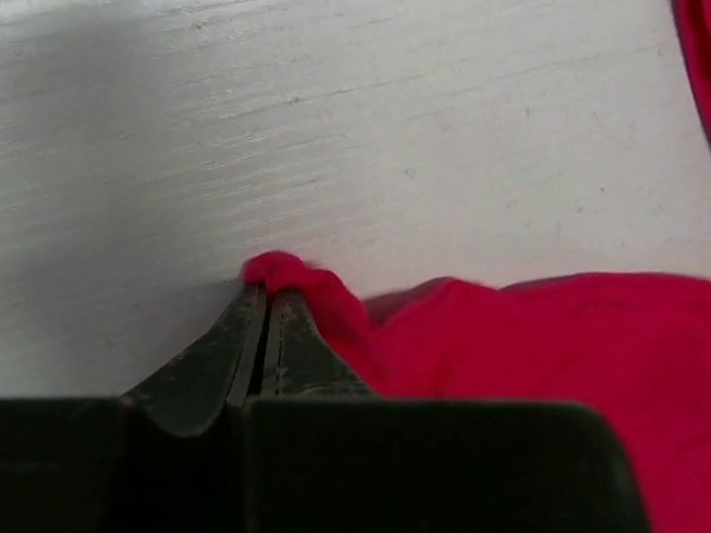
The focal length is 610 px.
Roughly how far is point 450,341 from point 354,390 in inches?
3.59

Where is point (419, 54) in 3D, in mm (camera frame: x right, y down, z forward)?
(15, -51, 145)

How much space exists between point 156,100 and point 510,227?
10.4 cm

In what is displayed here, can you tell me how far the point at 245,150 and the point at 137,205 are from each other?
2.7 centimetres

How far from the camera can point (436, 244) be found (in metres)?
0.168

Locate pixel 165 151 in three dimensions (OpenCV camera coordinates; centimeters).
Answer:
(-4.2, -2.5, 12.9)

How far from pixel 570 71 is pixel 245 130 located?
9.1cm

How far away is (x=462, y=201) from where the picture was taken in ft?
0.546

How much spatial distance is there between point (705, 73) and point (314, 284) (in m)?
0.131

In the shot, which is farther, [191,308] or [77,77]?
[191,308]

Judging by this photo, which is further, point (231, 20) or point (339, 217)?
point (339, 217)

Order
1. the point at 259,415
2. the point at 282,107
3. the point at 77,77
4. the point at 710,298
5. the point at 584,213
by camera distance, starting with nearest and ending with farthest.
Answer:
1. the point at 259,415
2. the point at 77,77
3. the point at 282,107
4. the point at 584,213
5. the point at 710,298

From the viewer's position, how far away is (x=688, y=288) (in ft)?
0.681

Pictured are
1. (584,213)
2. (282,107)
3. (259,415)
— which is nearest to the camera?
(259,415)

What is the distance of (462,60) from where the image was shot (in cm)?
15.1

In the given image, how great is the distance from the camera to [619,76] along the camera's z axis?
17.3 centimetres

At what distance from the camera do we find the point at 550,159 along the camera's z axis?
0.173 meters

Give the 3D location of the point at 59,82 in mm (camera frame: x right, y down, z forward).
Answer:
(-60, -37, 115)

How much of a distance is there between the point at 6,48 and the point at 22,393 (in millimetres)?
78

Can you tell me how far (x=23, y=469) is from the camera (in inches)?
1.23

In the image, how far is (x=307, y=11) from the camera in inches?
5.14

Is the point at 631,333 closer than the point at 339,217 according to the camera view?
No

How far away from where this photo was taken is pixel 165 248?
0.137 m
